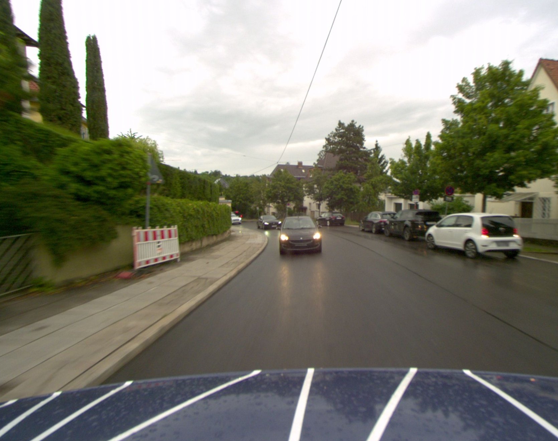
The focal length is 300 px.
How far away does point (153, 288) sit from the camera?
22.5ft

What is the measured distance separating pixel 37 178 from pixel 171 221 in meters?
3.23

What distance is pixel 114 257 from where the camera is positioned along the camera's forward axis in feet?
26.1

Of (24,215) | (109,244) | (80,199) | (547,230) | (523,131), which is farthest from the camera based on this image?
(547,230)

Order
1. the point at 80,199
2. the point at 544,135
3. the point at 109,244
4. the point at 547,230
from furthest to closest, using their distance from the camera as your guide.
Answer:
the point at 547,230, the point at 544,135, the point at 109,244, the point at 80,199

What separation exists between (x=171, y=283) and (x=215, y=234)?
7.76m

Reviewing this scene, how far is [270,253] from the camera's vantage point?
1339 cm

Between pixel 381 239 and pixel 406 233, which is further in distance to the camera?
pixel 381 239

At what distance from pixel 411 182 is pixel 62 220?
18.2 m

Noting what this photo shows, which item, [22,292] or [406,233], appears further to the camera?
[406,233]

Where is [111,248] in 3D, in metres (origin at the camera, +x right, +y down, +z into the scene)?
(-3.80, 0.65, 7.54)

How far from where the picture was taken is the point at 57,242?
5907 mm

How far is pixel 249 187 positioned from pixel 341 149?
85.5 ft

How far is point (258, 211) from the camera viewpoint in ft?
217

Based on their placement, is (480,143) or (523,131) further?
(480,143)

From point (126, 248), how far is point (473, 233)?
10.2m

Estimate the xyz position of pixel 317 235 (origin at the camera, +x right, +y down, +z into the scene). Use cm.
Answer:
(169, 64, 1260)

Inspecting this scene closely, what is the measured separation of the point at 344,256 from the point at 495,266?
4910mm

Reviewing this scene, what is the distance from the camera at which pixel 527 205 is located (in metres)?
16.7

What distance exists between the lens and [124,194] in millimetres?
7209

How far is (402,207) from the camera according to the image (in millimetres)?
28937

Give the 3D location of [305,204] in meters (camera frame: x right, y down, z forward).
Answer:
(5.46, -3.09, 58.36)

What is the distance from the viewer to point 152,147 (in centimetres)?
2882
